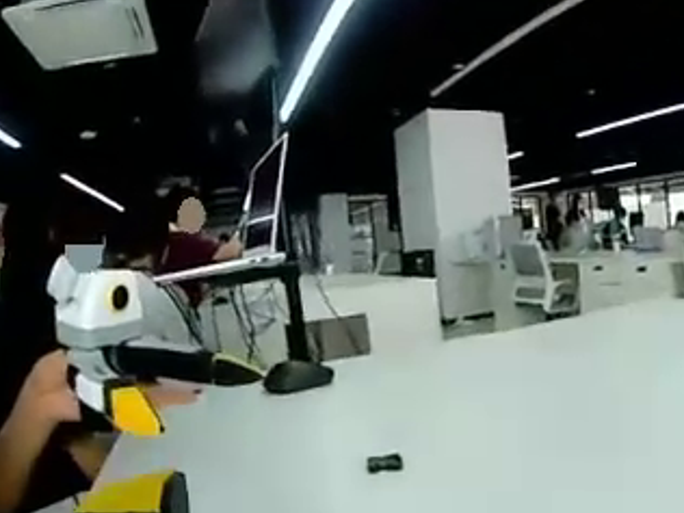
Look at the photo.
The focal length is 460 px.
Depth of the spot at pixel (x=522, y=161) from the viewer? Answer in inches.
about 210.6 inches

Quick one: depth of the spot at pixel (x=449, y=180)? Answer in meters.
about 5.065 meters

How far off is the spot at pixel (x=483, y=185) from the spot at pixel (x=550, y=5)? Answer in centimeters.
about 250.9 centimeters

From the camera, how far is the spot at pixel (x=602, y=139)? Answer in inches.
about 190.0 inches

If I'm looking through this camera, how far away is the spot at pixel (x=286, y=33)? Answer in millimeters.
about 3386 millimeters

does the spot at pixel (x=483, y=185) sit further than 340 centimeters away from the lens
yes

